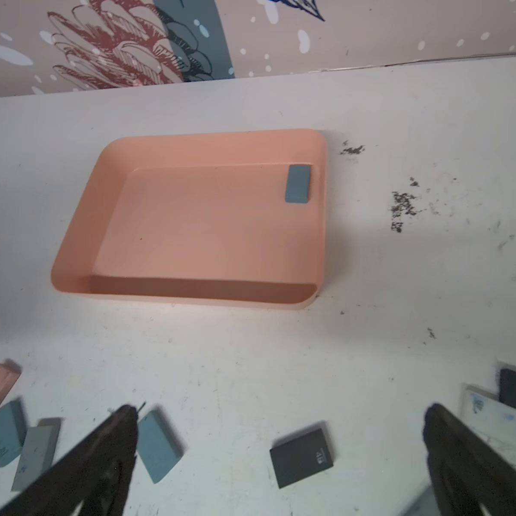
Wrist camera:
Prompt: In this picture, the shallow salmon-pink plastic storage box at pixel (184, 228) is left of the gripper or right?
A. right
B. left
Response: B

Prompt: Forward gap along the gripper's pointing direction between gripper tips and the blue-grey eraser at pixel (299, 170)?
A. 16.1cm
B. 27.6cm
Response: B

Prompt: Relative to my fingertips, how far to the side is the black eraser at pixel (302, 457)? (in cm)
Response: 1.5cm to the right

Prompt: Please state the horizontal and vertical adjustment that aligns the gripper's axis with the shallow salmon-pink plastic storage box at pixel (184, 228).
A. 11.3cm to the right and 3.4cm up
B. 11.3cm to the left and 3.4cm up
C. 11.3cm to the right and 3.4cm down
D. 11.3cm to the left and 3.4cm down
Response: D

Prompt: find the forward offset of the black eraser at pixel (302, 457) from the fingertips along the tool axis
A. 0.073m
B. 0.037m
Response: A

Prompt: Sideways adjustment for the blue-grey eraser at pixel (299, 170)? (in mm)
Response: 18mm to the right

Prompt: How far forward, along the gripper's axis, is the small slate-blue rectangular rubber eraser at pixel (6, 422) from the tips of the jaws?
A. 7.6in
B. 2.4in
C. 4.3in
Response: C

